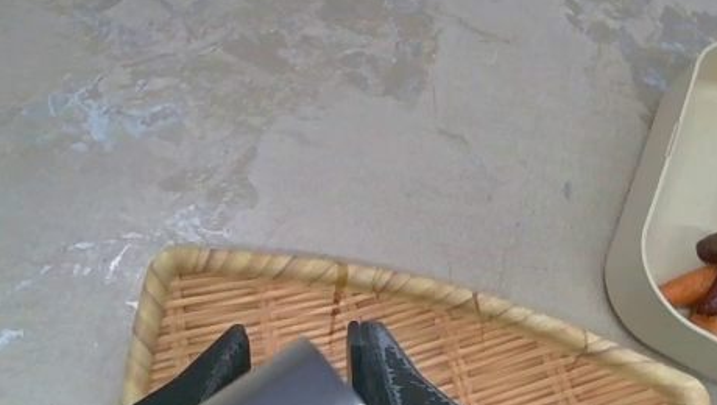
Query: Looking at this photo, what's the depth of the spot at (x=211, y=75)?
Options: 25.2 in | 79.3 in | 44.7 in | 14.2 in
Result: 14.2 in
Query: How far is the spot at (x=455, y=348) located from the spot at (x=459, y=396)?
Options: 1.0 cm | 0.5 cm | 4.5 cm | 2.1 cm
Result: 2.1 cm
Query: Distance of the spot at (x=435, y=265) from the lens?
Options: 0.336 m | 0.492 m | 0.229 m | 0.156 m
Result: 0.336 m
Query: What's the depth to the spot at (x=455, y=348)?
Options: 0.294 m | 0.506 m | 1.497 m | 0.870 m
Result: 0.294 m
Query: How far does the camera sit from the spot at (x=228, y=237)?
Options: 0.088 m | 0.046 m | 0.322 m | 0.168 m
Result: 0.322 m
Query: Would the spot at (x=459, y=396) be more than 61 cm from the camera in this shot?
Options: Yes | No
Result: No
